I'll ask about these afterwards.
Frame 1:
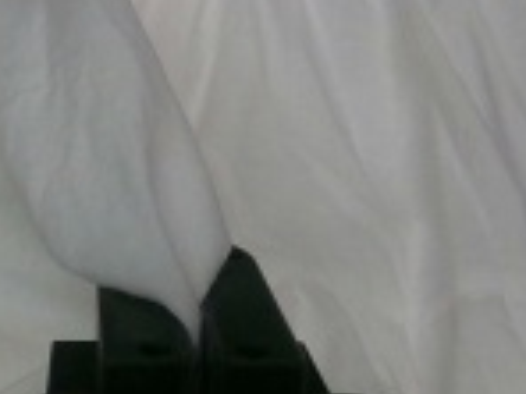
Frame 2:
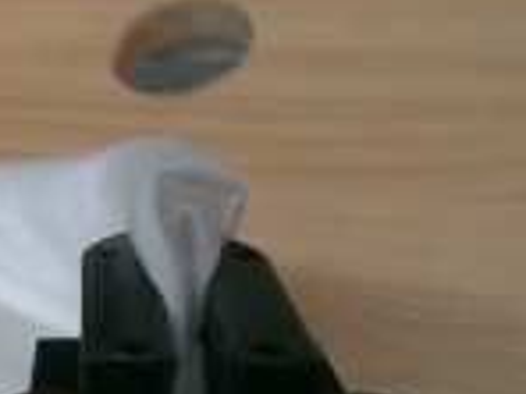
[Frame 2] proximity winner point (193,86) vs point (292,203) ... Point (292,203).
